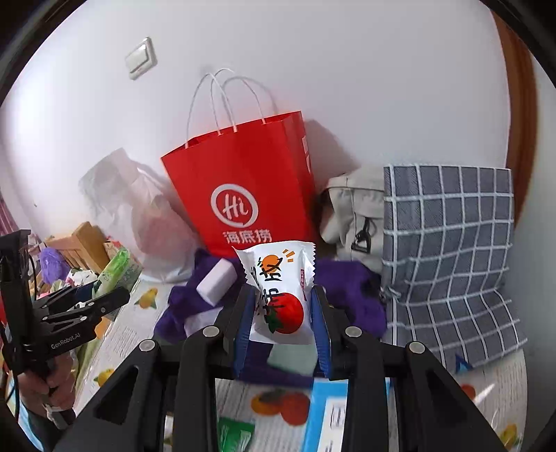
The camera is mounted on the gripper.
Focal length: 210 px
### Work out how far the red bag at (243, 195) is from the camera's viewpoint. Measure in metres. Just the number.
0.327

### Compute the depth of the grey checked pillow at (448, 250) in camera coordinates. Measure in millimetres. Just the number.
239

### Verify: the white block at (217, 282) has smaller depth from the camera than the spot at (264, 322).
No

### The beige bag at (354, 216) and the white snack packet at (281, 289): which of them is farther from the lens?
beige bag

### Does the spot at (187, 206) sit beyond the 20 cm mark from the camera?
Yes

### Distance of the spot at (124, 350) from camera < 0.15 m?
No

